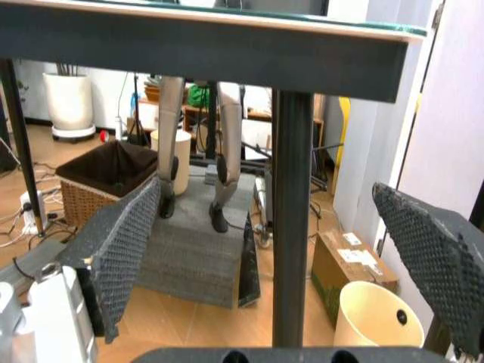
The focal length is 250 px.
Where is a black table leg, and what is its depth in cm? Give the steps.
Pixel: (292, 226)
Opposite edges: (273, 218), (308, 218)
Size in the image = 308 - 273 = 35 px
Physical size: about 4.7 cm
Distance = focal length * physical size / size in the image = 250 * 4.7 / 35 = 33.6 cm
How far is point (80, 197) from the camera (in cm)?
105.2
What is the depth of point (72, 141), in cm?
244.5
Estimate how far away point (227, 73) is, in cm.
23.8
